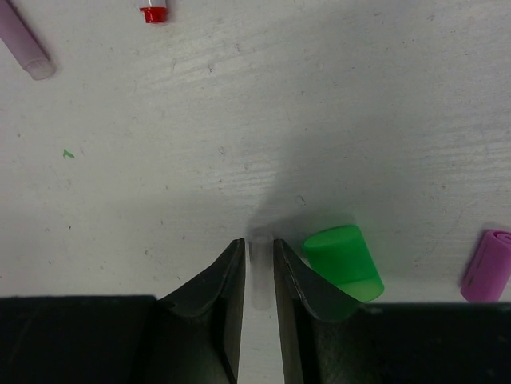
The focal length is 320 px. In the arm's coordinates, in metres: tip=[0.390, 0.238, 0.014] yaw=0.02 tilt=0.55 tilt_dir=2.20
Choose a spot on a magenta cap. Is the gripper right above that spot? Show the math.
Magenta cap: at (489, 272)
Going straight down, the gripper lands at: (260, 232)
Gap right in the picture: about 0.094 m
Gap up in the picture: about 0.003 m
Picture right, in the arm's axes = (cos(yaw), sin(yaw)) = (cos(0.02), sin(0.02)) = (1.000, 0.020)
Picture up, in the arm's axes = (-sin(yaw), cos(yaw)) = (-0.020, 1.000)
Move = gap right * picture right + gap up * picture up = 0.094 * (1.000, 0.020) + 0.003 * (-0.020, 1.000) = (0.094, 0.005) m
Target = tip + move = (0.390, 0.238) + (0.094, 0.005) = (0.484, 0.243) m
Distance to move = sqrt(0.094^2 + 0.005^2) = 0.094 m
Lined up (within 0.02 m)? 0.094 >= 0.02, so no
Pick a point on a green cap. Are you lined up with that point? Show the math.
Green cap: at (336, 251)
Going straight down, the gripper lands at: (260, 232)
Gap right in the picture: about 0.037 m
Gap up in the picture: about 0.003 m
Picture right, in the arm's axes = (cos(yaw), sin(yaw)) = (cos(0.02), sin(0.02)) = (1.000, 0.020)
Picture up, in the arm's axes = (-sin(yaw), cos(yaw)) = (-0.020, 1.000)
Move = gap right * picture right + gap up * picture up = 0.037 * (1.000, 0.020) + 0.003 * (-0.020, 1.000) = (0.037, 0.004) m
Target = tip + move = (0.390, 0.238) + (0.037, 0.004) = (0.427, 0.242) m
Distance to move = sqrt(0.037^2 + 0.004^2) = 0.037 m
Lined up (within 0.02 m)? 0.037 >= 0.02, so no
